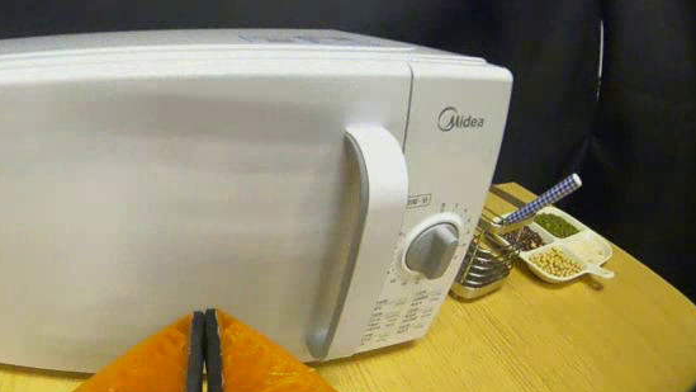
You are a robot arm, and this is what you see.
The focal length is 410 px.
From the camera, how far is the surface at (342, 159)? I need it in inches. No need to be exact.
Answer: Roughly 7 in.
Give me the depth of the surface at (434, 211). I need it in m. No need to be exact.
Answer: Looks like 0.23 m.
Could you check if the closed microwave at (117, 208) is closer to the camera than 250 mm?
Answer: Yes
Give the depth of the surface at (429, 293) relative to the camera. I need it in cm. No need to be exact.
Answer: Its depth is about 28 cm.
